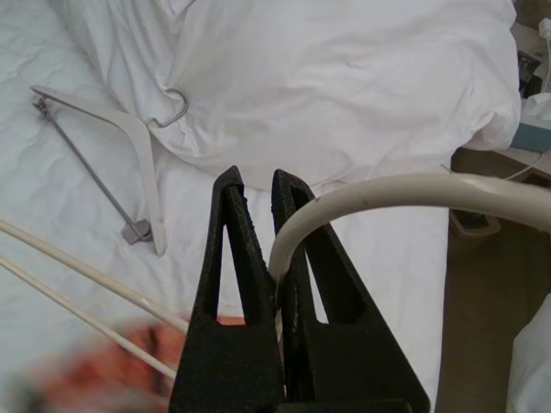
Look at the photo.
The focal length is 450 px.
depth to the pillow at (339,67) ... 83.3 cm
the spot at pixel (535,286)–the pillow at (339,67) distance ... 111.1 cm
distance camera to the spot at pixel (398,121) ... 90.1 cm
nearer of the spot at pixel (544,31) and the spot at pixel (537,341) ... The spot at pixel (537,341)
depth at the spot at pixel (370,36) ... 83.9 cm
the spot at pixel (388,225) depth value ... 97.4 cm
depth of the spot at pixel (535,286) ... 152.4 cm
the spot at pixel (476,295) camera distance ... 165.2 cm
